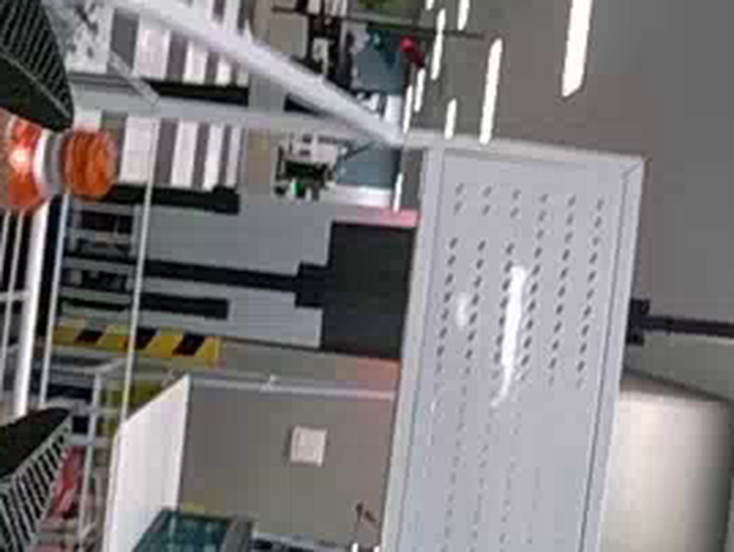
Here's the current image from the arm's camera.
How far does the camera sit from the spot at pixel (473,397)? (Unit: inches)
about 21.2 in
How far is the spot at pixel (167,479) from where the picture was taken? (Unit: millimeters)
about 1559 mm
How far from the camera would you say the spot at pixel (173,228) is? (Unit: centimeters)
about 218.0 cm
